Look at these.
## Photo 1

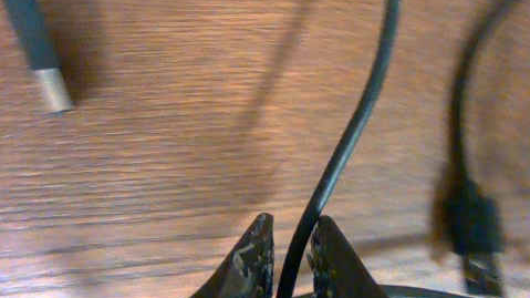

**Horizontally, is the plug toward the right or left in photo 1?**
Right

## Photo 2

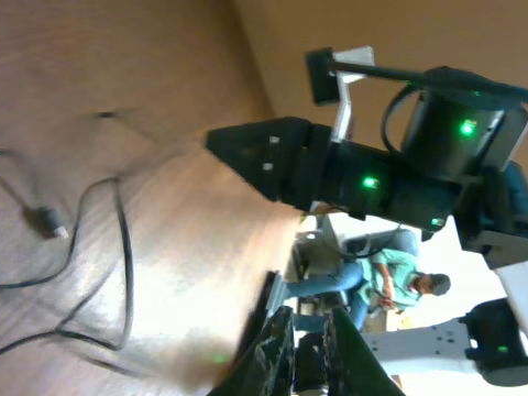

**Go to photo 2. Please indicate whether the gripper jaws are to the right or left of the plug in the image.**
Right

